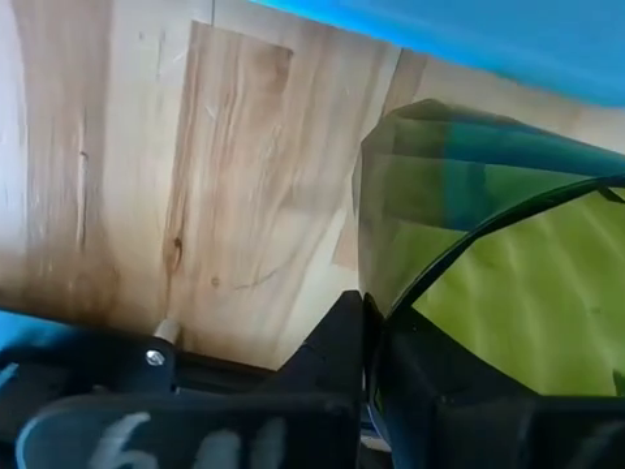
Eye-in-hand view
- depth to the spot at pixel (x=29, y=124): 8 inches
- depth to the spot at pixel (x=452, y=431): 2 inches
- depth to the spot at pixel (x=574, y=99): 8 inches
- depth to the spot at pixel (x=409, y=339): 3 inches
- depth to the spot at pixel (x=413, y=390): 3 inches
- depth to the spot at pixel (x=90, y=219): 9 inches
